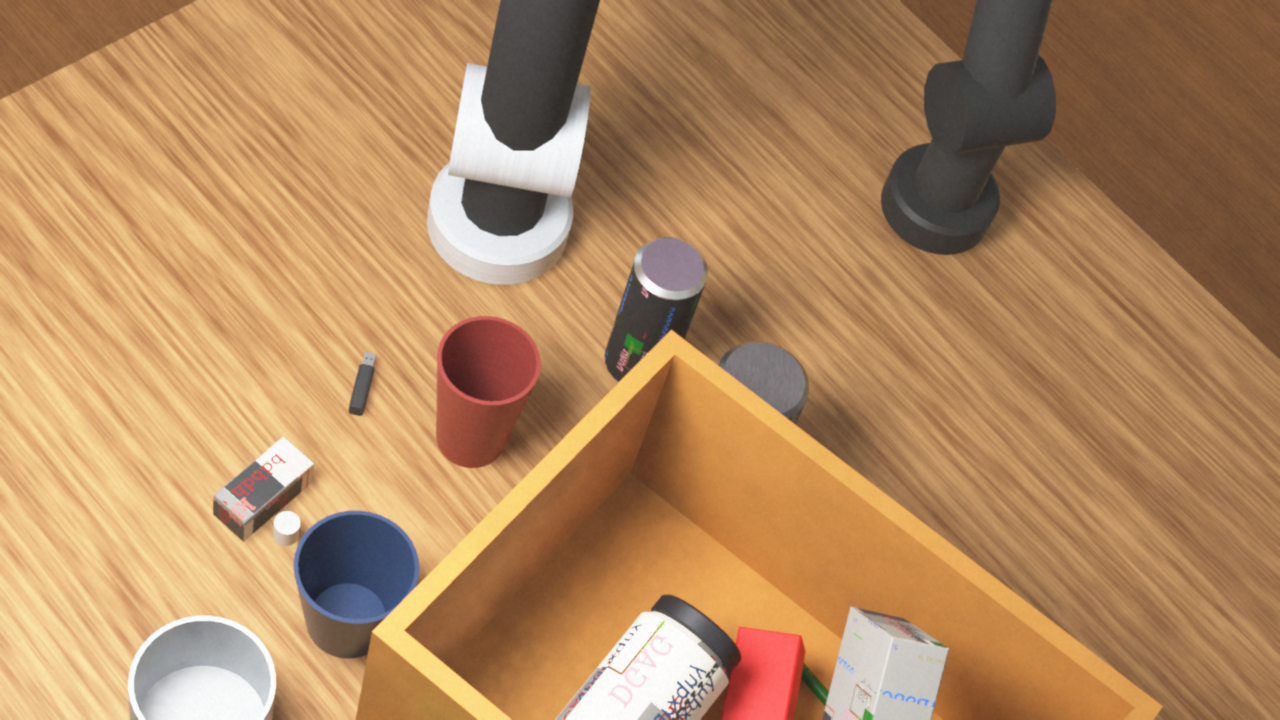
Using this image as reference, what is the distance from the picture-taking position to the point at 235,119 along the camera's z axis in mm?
1706

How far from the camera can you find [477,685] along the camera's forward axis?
1.494m

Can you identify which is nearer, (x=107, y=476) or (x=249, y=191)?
(x=107, y=476)

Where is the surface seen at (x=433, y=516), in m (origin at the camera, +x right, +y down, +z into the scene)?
(-0.146, 0.111, 1.558)

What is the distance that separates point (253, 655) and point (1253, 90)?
1824 millimetres

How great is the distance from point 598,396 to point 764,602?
0.200 meters

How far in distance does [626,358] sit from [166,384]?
332 mm

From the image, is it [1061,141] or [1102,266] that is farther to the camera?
[1061,141]

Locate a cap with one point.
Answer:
(286, 528)

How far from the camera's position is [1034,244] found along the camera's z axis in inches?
70.32

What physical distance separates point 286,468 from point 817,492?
1.208 ft

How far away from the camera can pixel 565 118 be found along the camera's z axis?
1.546 metres

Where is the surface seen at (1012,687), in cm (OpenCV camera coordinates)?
(24.8, 21.8, 146.2)

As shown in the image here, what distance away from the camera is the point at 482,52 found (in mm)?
1786

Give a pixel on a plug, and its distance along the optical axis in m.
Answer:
(362, 385), 1.590 m

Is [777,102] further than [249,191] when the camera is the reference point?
Yes

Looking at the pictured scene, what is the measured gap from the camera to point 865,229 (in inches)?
69.39

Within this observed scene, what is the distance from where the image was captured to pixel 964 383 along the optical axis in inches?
66.99

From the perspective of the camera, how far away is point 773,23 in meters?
1.859
